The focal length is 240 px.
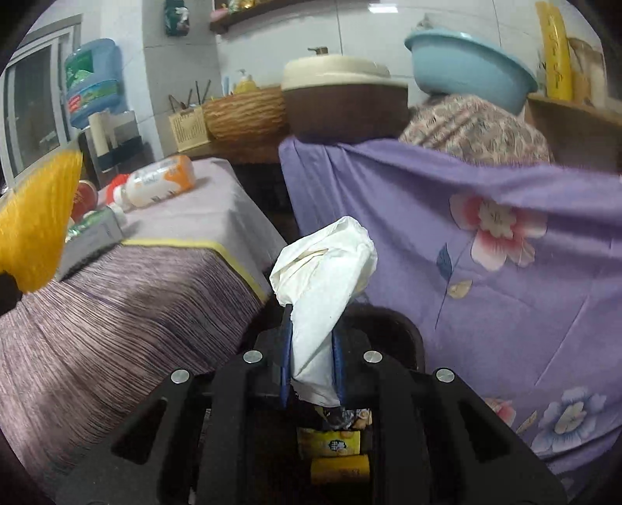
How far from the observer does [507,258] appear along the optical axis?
258 mm

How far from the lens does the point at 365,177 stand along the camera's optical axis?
402 millimetres

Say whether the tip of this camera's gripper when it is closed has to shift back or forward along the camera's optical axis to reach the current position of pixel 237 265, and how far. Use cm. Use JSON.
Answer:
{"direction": "forward", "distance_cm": 9.1}

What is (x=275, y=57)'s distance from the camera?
2.380 feet

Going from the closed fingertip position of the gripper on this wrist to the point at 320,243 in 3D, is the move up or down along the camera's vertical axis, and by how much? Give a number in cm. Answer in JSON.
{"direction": "up", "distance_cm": 4.1}

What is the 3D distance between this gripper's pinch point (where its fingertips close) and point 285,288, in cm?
2.3

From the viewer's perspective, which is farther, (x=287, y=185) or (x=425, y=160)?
(x=287, y=185)

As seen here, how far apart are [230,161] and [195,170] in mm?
145

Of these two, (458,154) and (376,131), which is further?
(376,131)

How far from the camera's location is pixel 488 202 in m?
0.25

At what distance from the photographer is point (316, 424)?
1.277 ft

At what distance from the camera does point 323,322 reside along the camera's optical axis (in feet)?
0.32

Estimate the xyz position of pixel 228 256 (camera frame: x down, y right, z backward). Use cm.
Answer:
(0.5, -7.8, -21.4)

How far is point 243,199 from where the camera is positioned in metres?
0.31

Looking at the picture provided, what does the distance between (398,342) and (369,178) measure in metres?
0.27

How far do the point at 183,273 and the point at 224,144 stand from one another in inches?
22.76

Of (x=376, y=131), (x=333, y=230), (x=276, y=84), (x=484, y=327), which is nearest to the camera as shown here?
(x=333, y=230)

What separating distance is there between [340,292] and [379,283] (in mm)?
342

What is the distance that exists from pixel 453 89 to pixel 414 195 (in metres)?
0.27

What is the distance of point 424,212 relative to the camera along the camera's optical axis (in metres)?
0.36

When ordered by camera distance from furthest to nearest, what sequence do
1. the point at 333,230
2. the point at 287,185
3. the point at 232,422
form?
the point at 287,185, the point at 333,230, the point at 232,422

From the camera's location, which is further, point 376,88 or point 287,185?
point 287,185

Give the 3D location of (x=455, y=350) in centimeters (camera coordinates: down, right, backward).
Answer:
(16.3, 23.5, -31.6)

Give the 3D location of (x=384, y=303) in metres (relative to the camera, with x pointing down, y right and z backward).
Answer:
(0.096, 0.134, -0.420)

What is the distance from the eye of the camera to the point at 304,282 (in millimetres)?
131

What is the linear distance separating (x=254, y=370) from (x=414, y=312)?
1.252 ft

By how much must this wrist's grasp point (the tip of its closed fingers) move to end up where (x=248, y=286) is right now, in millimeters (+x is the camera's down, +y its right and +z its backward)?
(-3, -62, -95)
